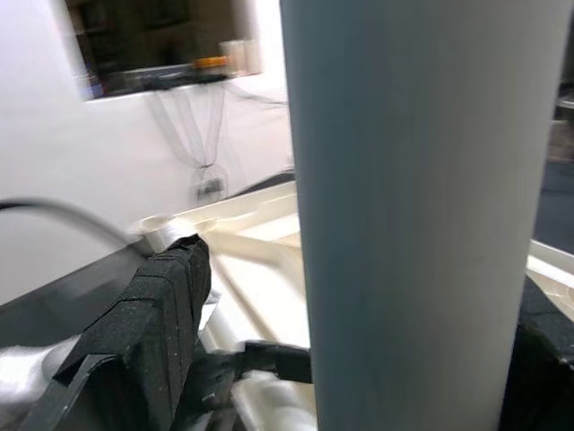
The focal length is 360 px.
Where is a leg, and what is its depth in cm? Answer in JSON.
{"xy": [421, 206], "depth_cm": 4.6}
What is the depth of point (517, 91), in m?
0.041
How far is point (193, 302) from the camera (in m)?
0.089
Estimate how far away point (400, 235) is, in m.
0.048
